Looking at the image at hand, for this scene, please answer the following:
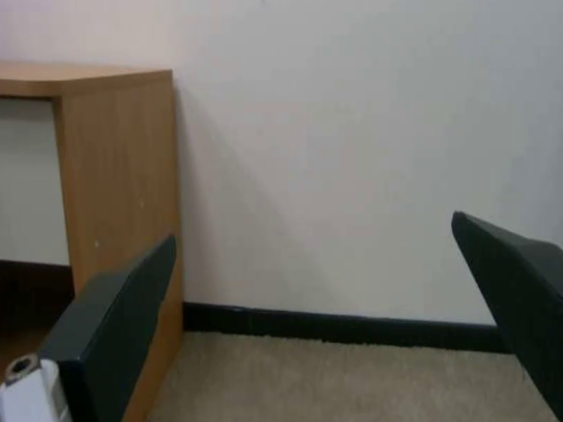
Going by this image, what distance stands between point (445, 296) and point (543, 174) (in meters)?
0.265

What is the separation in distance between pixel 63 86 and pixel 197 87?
0.326m

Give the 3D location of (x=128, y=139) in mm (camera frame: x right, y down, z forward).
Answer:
(-228, -80, 511)

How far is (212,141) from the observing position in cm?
70.1

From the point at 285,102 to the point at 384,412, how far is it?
1.575ft

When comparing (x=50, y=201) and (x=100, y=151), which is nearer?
(x=50, y=201)

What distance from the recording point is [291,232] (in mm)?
733

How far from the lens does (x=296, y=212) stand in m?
0.722

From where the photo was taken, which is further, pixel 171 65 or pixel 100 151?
pixel 171 65

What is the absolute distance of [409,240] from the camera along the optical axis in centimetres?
71.4

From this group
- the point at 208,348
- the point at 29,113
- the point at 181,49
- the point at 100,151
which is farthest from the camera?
the point at 208,348

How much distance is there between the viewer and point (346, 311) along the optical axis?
0.766m

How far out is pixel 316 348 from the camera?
764 mm

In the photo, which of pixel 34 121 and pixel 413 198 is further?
pixel 413 198

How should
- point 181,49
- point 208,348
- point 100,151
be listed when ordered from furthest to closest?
point 208,348
point 181,49
point 100,151

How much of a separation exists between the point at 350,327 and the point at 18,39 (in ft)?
2.704

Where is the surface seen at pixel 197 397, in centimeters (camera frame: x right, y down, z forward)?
(-16.2, 26.9, 66.5)

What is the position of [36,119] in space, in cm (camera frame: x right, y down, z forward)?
(-26.7, -7.5, 37.2)

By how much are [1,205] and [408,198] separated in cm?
65.6

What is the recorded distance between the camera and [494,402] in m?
0.653

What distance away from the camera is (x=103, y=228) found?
0.463 meters

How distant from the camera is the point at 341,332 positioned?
2.526 feet

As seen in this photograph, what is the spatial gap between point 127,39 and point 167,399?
53.0 centimetres
